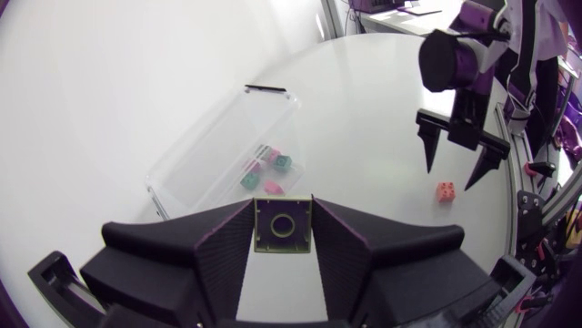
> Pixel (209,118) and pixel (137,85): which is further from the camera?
pixel (137,85)
